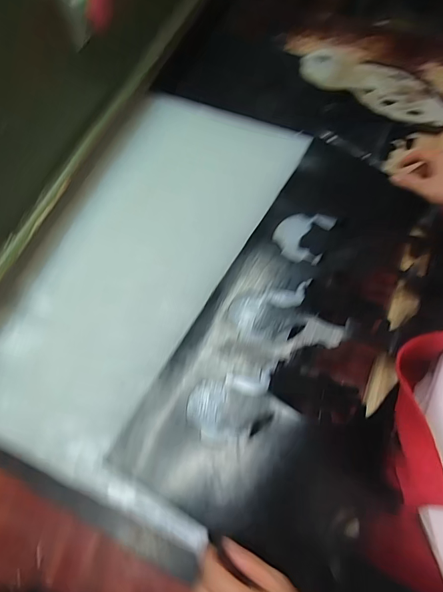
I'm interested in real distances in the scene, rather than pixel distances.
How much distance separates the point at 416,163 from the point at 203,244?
1.105ft

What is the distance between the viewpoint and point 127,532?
428mm

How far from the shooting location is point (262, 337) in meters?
0.478

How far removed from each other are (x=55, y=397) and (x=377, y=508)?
0.396 metres

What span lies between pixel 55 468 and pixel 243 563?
231mm

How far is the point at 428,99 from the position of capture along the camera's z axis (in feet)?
2.223

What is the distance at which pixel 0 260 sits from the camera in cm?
46.4

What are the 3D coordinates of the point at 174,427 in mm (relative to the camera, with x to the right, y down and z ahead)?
(-56, 155, 433)

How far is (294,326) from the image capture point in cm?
48.2

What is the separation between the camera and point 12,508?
17.55 inches

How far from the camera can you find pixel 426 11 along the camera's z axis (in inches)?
50.09

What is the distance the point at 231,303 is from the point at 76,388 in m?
0.223

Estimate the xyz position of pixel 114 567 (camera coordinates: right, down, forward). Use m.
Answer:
(-0.126, 0.318, 0.425)

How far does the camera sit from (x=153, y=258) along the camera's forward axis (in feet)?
1.851

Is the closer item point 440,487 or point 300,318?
point 440,487

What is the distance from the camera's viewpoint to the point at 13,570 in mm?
409

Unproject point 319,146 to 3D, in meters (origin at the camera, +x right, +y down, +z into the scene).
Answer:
(0.153, -0.234, 0.602)

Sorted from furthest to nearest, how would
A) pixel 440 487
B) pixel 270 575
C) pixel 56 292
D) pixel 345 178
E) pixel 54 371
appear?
pixel 345 178
pixel 56 292
pixel 54 371
pixel 270 575
pixel 440 487

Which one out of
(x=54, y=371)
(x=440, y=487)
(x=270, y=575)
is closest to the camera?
(x=440, y=487)

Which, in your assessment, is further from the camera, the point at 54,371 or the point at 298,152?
the point at 298,152

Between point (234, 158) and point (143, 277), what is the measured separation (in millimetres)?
252

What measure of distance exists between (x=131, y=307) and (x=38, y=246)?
0.531 ft

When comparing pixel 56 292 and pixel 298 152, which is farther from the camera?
pixel 298 152
